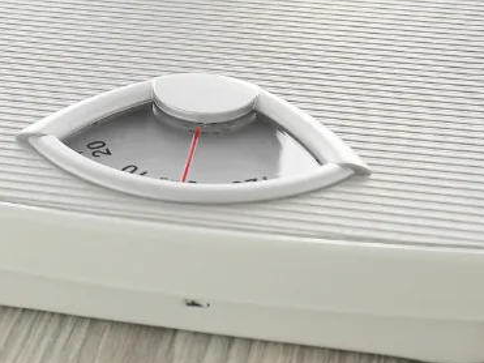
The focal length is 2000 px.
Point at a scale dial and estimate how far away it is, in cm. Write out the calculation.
Pixel: (193, 141)
Endpoints: (24, 131), (358, 157)
Size in pixels = √((358 - 24)² + (157 - 131)²) = 335 px
True size ≈ 15.8 cm
Distance = focal length × true size / size in pixels = 2000 × 15.8 / 335 = 94.3 cm
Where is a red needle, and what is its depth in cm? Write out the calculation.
Pixel: (191, 153)
Endpoints: (183, 183), (198, 127)
Size in pixels = √((198 - 183)² + (183 - 127)²) = 58 px
True size ≈ 2.8 cm
Distance = focal length × true size / size in pixels = 2000 × 2.8 / 58 = 96.6 cm
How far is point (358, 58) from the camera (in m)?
1.001
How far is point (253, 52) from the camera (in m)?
1.007
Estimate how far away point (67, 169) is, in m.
0.920
